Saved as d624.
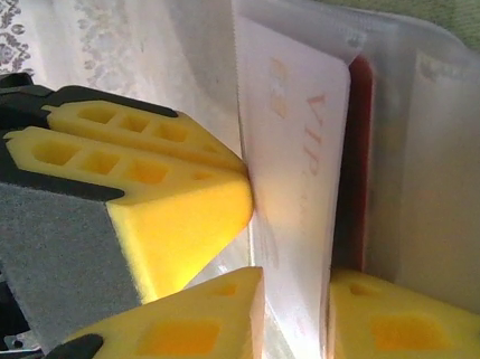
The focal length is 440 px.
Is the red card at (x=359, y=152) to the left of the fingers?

nope

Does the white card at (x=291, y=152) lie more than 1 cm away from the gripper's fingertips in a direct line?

yep

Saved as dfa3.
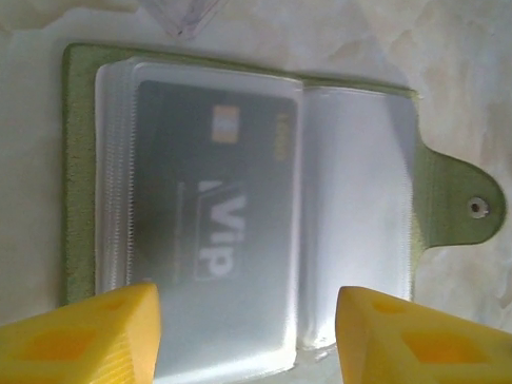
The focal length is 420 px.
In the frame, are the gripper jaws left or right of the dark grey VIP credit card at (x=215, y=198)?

right

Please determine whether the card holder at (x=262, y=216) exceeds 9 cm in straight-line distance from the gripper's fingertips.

nope

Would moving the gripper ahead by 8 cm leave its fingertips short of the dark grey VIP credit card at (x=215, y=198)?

nope

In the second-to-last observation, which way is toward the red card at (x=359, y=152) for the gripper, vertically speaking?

up

